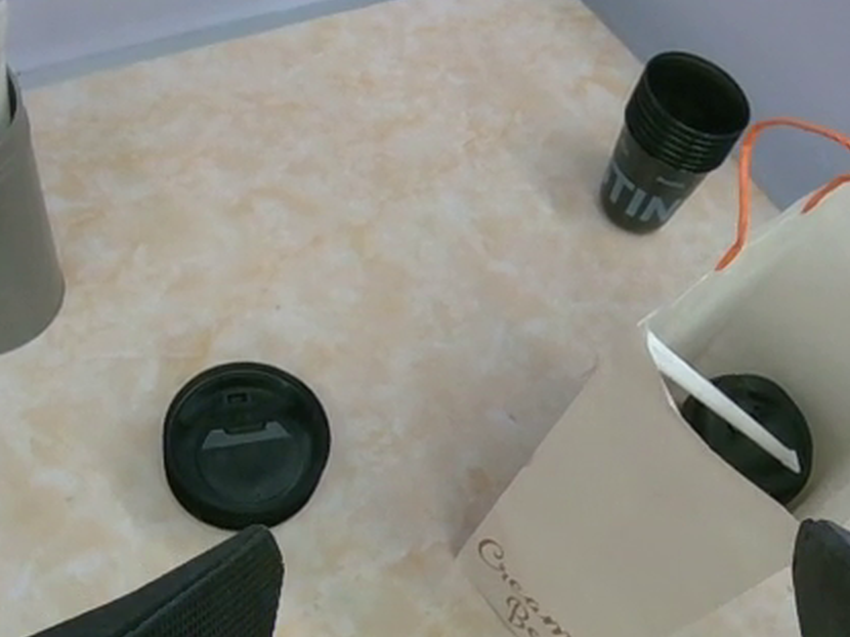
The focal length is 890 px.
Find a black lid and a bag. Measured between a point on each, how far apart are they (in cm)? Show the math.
Black lid: at (248, 422), depth ≈ 51.8 cm
Bag: at (627, 535), depth ≈ 40.7 cm
Gap across the image ≈ 21.7 cm
Depth gap = 51.8 − 40.7 = 11.1 cm
Total distance = √(gap across the image² + depth gap²) = √(21.7² + 11.1²) = 24.4 cm
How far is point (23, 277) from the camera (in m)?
0.512
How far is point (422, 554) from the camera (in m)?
0.565
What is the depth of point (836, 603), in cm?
12.6
